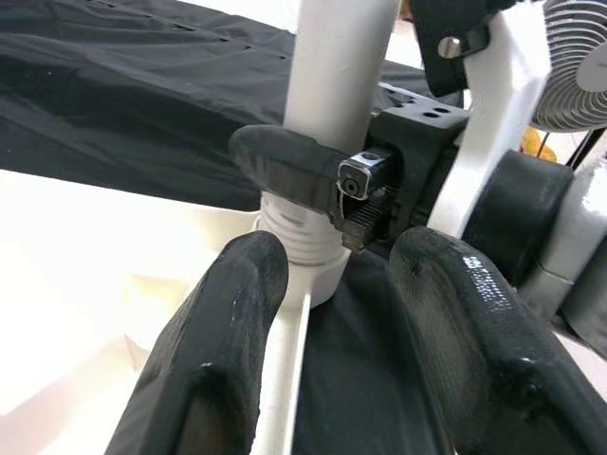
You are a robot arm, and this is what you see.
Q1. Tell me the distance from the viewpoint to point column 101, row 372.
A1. 16.2cm.

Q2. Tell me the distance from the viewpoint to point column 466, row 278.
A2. 6.8cm.

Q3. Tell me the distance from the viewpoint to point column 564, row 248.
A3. 10.7cm.

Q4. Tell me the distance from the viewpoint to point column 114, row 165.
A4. 26.9cm.

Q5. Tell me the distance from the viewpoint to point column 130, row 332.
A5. 16.8cm.

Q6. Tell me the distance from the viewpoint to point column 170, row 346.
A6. 6.1cm.

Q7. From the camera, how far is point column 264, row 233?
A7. 10.4cm.

